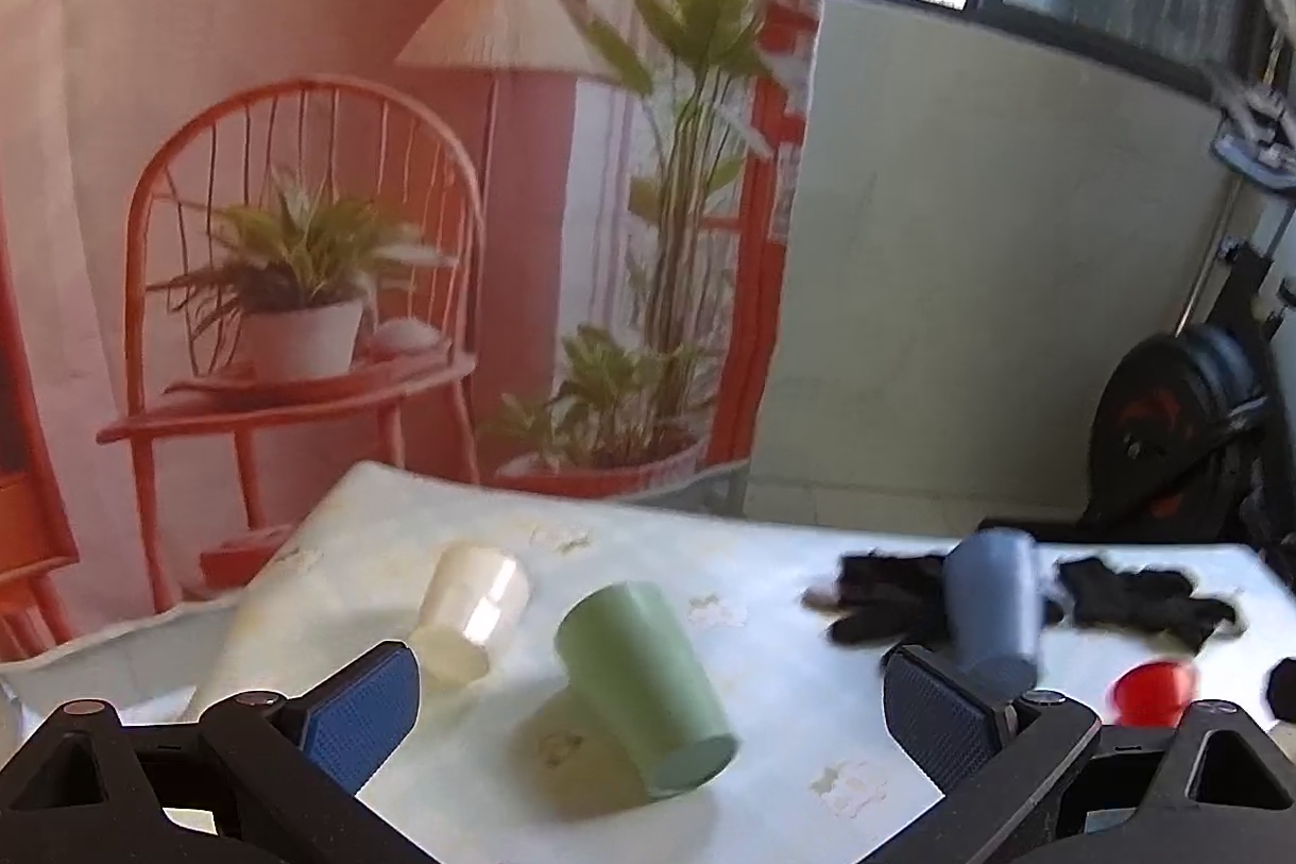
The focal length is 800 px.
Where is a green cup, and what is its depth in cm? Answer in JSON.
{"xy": [624, 650], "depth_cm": 39.9}
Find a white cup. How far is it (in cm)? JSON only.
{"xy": [477, 593], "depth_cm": 43.9}
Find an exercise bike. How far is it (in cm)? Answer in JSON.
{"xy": [1191, 450], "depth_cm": 113.9}
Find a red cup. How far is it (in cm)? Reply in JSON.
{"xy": [1149, 694], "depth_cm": 40.6}
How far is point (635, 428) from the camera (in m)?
1.140
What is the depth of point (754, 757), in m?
0.420
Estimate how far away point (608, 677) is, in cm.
39.6
